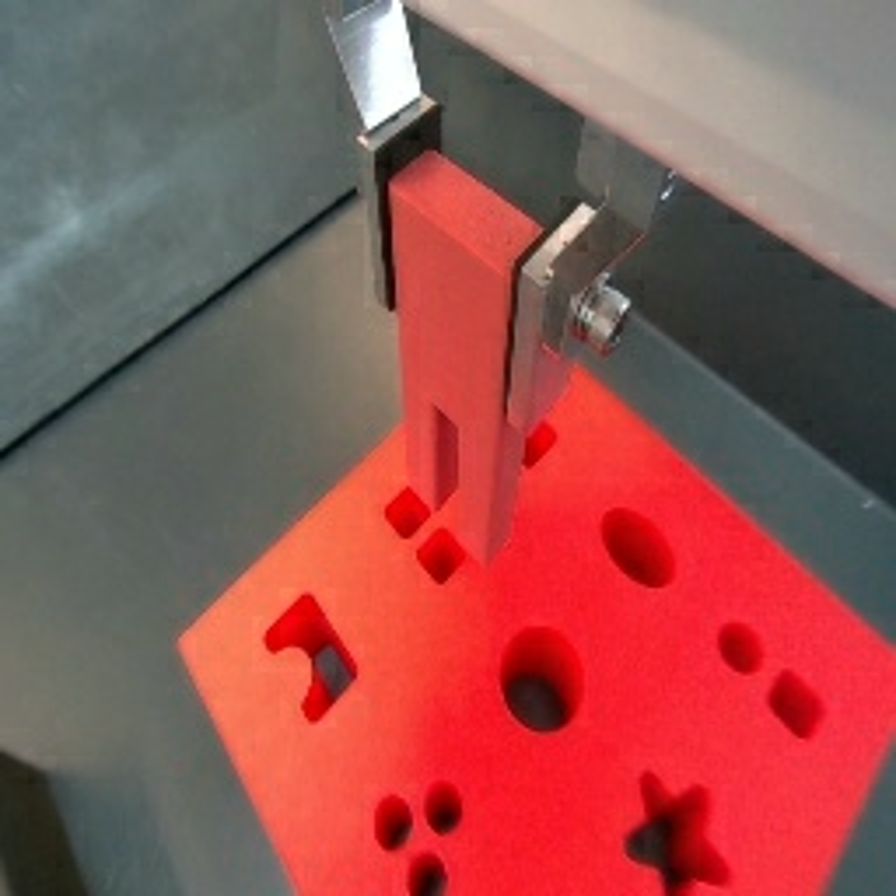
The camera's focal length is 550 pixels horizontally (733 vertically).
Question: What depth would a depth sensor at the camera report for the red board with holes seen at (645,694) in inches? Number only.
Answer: 8.9

